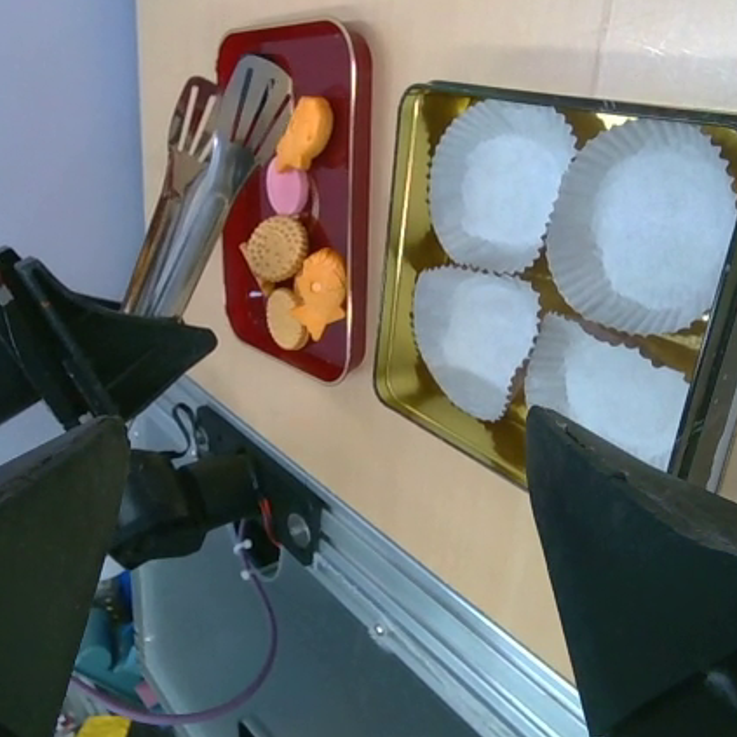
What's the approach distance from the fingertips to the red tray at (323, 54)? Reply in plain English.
The approach depth from the fingertips to the red tray is about 0.347m.

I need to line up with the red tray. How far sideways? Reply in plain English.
Laterally, the red tray lies away from the gripper tips by 0.009m to the left.

